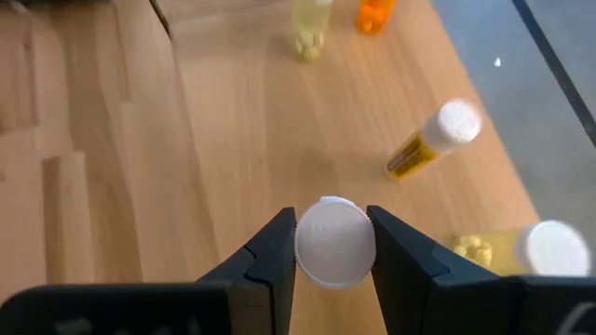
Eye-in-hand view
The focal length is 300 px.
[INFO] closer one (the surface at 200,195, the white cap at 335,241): the white cap at 335,241
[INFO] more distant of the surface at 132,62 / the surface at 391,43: the surface at 132,62
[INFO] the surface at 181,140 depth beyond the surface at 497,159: 0.141 meters
